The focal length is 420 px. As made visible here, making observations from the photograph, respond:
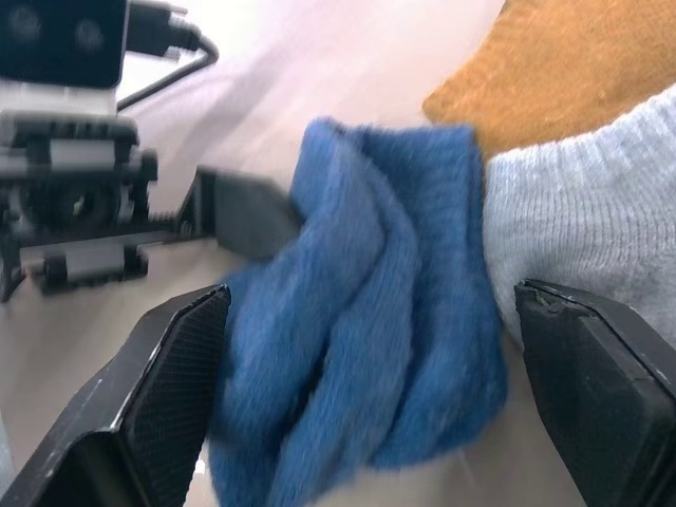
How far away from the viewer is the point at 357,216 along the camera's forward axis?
9.5 centimetres

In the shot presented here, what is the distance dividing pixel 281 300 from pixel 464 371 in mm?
42

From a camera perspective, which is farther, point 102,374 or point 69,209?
point 69,209

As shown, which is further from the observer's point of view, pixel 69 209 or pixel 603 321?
pixel 69 209

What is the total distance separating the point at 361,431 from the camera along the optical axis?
8.3 centimetres

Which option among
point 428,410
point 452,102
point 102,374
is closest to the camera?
point 102,374

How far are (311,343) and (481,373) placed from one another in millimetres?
40

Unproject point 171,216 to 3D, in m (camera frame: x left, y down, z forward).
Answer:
(0.064, -0.015, 0.164)

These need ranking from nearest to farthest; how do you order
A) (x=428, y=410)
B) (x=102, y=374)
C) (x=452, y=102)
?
1. (x=102, y=374)
2. (x=428, y=410)
3. (x=452, y=102)

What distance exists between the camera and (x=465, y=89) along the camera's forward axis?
0.427 feet

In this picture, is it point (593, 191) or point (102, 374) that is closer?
point (102, 374)

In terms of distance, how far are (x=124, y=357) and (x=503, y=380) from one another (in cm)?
7.8

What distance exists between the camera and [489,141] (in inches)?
4.64

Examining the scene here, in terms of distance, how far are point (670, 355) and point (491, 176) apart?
2.29 inches

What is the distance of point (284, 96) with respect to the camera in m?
0.205

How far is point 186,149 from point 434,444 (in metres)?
0.199

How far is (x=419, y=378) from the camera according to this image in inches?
3.55

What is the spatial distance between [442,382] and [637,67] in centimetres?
9.3

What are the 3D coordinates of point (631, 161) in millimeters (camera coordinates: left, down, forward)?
(-66, -20, 89)

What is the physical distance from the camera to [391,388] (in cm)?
8.6

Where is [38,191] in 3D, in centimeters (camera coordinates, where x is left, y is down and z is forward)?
(9.4, -2.0, 13.1)

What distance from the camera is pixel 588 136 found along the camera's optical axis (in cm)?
9.5

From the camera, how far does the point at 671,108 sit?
0.087 meters
